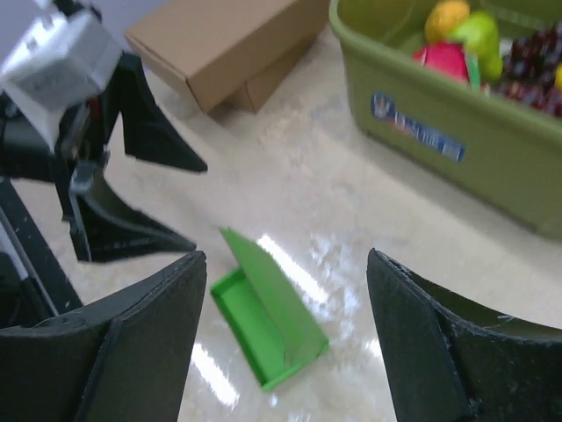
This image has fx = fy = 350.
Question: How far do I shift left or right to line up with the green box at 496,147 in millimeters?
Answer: 192 millimeters to the right

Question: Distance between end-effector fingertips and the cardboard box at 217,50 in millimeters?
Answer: 385 millimeters

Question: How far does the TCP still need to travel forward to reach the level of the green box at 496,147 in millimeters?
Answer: 168 millimeters

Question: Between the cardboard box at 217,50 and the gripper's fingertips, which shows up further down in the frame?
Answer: the gripper's fingertips

